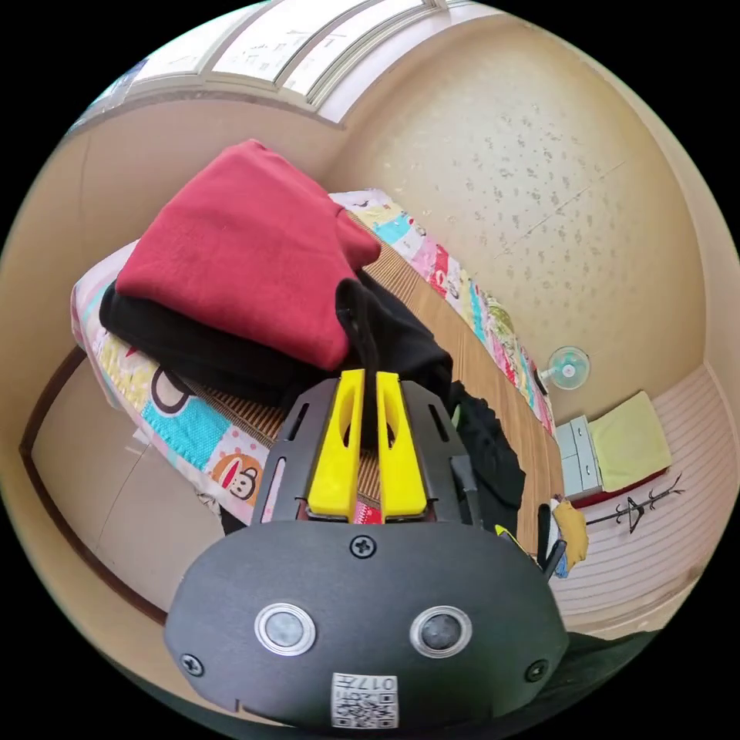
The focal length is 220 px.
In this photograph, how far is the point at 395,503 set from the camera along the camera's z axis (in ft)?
0.206

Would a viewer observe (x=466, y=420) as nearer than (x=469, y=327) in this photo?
Yes

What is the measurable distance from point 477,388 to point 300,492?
0.765 m

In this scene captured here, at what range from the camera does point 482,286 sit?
1.455 m

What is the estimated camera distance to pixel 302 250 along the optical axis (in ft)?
0.585

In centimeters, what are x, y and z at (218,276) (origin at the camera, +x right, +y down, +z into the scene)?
(-12.3, -8.1, 13.7)

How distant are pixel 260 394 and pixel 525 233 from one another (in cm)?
177.7

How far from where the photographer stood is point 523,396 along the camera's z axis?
1095 millimetres

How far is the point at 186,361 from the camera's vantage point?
182mm

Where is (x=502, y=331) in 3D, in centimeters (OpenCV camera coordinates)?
(87.1, -31.2, 129.0)

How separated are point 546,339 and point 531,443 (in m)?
1.148

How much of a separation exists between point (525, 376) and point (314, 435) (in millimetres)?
1647

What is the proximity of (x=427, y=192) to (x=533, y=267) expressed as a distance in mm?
921

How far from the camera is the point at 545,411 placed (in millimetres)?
1332

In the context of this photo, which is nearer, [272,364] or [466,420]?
[272,364]

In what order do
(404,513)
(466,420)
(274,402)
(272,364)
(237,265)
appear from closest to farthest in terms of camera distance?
(404,513)
(237,265)
(272,364)
(274,402)
(466,420)

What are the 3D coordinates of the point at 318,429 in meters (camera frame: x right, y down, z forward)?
(-0.022, 0.021, 0.086)

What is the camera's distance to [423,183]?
1.097 meters

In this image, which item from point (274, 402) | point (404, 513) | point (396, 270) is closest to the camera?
point (404, 513)

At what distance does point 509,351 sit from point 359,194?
1336 mm

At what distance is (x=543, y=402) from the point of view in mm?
1406

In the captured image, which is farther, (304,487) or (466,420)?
(466,420)

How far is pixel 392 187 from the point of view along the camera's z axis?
1.169 meters
